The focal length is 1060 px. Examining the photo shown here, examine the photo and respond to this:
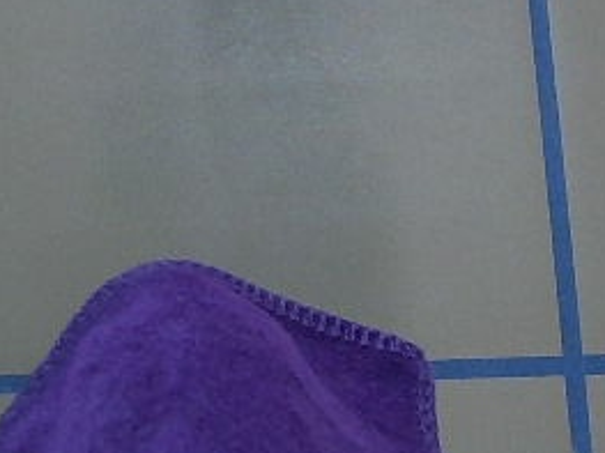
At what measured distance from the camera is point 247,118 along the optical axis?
583mm

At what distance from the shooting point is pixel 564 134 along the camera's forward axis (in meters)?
0.58

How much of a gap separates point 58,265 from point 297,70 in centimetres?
16.9

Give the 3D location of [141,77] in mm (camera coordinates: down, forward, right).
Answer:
(-84, 590, -90)

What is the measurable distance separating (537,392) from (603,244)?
0.282ft

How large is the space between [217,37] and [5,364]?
213 millimetres

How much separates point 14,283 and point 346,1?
24.1 centimetres

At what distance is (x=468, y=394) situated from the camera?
54.4 cm

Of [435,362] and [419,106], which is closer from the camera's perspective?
[435,362]

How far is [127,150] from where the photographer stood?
0.58m

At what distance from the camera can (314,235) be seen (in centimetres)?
56.6

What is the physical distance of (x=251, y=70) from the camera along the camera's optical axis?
59.1cm

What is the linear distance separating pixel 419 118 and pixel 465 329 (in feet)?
0.39

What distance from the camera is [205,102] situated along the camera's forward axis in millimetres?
586

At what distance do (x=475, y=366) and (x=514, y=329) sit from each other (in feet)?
0.09

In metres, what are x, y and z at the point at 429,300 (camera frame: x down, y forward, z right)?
(0.038, 0.556, 0.065)

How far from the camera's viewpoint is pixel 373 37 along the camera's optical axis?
1.951 ft

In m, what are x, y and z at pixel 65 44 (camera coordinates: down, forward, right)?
(-0.103, 0.596, -0.134)

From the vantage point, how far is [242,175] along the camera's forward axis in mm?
575
